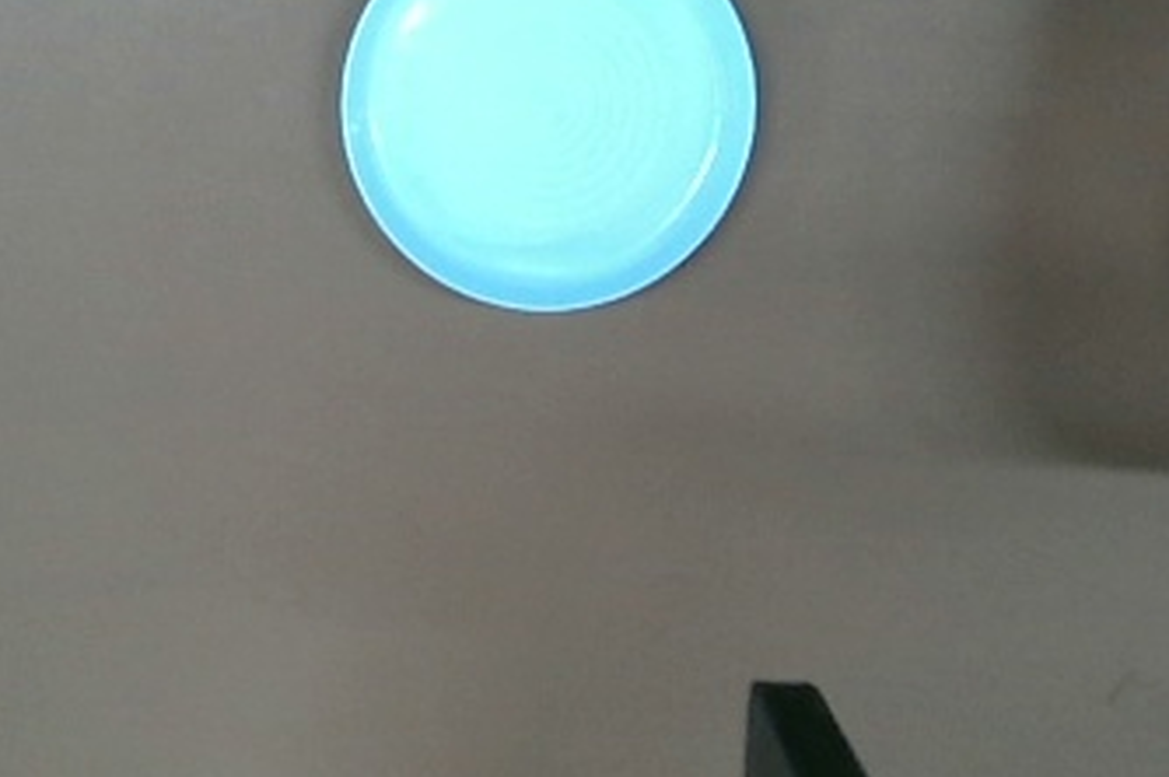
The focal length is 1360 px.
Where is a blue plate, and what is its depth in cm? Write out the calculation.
Location: (547, 75)
Opposite edges: (344, 105), (754, 105)
Span in pixels = 754 - 344 = 410 px
Real span ~ 18.5 cm
Depth = focal length * real span / span in pixels = 1360 * 18.5 / 410 = 61.4 cm
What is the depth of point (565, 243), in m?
0.63
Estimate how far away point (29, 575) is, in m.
0.67
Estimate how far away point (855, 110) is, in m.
0.62
